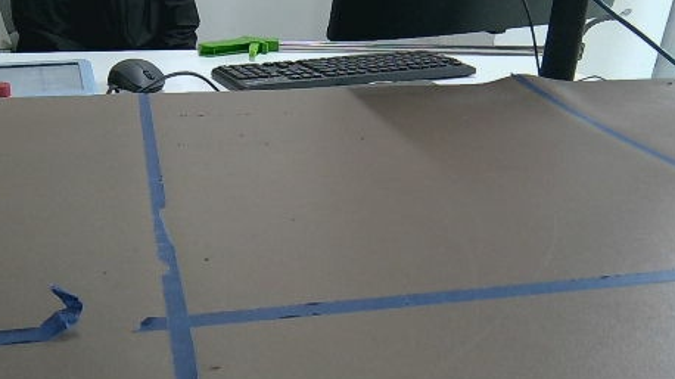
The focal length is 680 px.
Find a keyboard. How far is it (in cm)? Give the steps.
Location: (401, 65)
Opposite edges: (214, 78), (461, 62)
Size in pixels = sqrt((461 - 214)**2 + (78 - 62)**2) = 248 px
Actual size ~ 43.7 cm
Depth = focal length * actual size / size in pixels = 680 * 43.7 / 248 = 119.8 cm
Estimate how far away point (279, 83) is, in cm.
105.4
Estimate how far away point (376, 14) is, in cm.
75.2
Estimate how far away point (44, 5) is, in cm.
174.5
